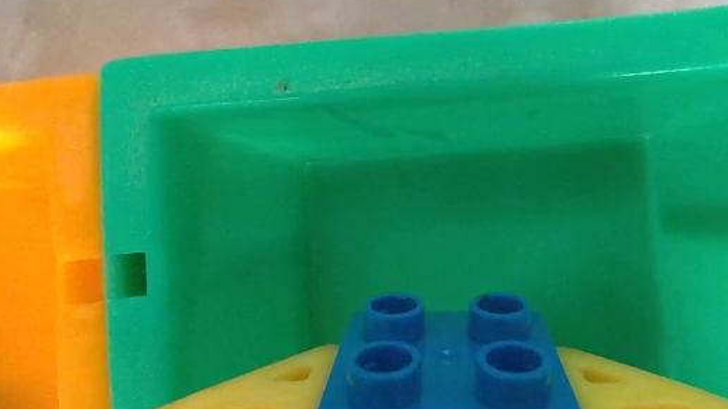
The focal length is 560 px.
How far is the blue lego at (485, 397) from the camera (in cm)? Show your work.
Physical span: about 3.2 cm
Endpoints: (323, 397), (576, 397)
Apparent span = 576 - 323 = 253 px
Depth = focal length * physical span / apparent span = 560 * 3.2 / 253 = 7.1 cm
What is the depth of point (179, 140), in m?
0.093
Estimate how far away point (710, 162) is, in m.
0.117
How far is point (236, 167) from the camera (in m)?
0.114
